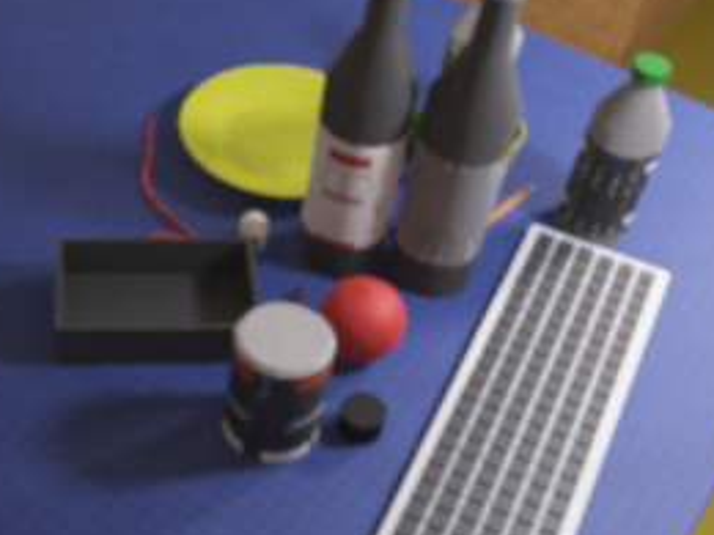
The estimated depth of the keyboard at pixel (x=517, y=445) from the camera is 39 inches.
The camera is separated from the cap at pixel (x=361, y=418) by 38 inches.
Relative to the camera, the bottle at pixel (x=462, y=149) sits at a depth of 39 inches.
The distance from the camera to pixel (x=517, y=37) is 47 inches.
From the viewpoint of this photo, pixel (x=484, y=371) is 41 inches away.
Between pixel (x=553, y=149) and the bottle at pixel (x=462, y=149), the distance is 12 inches.
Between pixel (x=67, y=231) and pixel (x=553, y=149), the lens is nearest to pixel (x=67, y=231).
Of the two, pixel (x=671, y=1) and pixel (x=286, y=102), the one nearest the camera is pixel (x=286, y=102).
